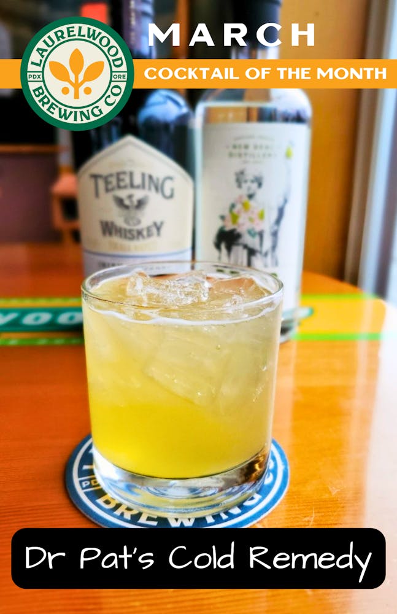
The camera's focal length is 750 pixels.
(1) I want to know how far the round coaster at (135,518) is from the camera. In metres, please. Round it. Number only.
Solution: 0.31
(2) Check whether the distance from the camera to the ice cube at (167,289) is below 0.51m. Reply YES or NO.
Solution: YES.
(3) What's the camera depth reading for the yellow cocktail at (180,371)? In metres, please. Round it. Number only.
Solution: 0.31
